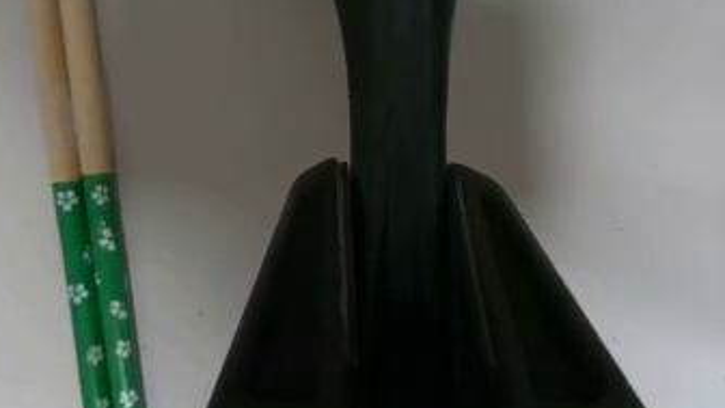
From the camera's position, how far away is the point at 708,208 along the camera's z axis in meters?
0.18

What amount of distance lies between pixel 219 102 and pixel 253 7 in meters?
0.03

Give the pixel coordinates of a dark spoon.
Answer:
[398,14]

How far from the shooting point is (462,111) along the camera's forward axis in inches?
6.82

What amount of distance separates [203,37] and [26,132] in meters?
0.05

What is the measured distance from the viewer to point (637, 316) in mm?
188

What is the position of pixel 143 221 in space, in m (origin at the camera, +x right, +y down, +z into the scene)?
(-0.057, 0.005, 0.184)

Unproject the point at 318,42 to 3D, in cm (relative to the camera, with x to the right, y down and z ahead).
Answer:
(-1.1, -4.1, 18.0)

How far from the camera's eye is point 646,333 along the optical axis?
0.618 feet

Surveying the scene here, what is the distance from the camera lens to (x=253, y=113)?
183mm

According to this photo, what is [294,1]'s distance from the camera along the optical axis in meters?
0.18

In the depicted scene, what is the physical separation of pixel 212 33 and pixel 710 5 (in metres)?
0.12

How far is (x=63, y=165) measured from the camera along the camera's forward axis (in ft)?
0.58

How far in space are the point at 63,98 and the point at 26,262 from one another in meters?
0.04

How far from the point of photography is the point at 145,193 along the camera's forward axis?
18.4 centimetres
